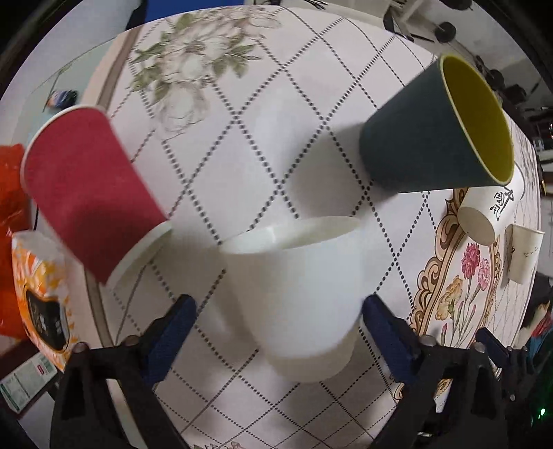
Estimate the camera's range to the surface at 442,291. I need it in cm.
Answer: ~20.6 cm
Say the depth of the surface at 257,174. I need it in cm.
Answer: ~17.3 cm
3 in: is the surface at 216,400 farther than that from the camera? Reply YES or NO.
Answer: YES
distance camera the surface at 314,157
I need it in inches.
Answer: ~7.0 in
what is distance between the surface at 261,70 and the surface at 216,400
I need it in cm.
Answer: ~37.3 cm
